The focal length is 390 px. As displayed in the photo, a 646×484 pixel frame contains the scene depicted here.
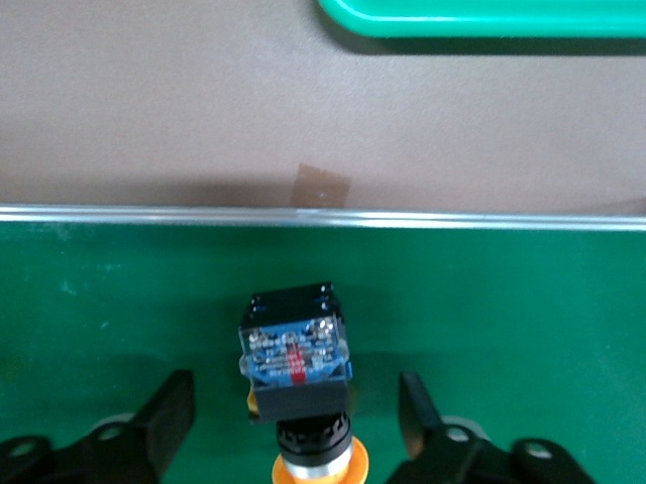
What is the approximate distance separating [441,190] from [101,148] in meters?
0.183

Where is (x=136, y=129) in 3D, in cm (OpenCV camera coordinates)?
(-9.7, -5.9, 20.0)

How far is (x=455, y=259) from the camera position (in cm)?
15.3

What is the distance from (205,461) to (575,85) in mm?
261

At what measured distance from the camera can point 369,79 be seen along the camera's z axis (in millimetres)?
199

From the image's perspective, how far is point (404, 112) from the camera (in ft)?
0.670

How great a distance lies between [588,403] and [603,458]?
0.032 meters

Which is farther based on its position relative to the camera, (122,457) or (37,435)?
(37,435)

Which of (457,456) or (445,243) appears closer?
(457,456)

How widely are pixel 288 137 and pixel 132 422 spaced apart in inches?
5.76

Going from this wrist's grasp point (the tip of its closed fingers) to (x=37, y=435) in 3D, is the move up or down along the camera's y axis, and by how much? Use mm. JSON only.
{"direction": "down", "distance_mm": 22}

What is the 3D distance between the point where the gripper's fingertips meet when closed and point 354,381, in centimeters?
2.3

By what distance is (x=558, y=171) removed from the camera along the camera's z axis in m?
0.217

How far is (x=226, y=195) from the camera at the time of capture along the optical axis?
212mm

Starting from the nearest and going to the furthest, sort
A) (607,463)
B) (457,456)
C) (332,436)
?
(457,456) < (332,436) < (607,463)

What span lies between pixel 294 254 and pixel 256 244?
0.015 m

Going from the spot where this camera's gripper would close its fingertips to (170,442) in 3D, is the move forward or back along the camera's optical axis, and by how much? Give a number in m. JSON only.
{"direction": "back", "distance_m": 0.034}

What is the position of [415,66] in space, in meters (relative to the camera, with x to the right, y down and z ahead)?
(0.046, -0.091, 0.198)

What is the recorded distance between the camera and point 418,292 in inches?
6.15

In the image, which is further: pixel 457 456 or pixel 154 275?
pixel 154 275

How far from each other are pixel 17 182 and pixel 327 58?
0.573 ft

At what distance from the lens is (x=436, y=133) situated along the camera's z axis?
0.208 metres

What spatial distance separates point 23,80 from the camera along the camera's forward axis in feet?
0.628

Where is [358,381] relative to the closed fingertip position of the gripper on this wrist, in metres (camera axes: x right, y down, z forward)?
(0.025, -0.001, 0.002)

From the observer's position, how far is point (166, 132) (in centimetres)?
20.1

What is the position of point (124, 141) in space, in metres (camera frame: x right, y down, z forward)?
(-0.104, -0.053, 0.202)

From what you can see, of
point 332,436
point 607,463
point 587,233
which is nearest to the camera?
point 332,436
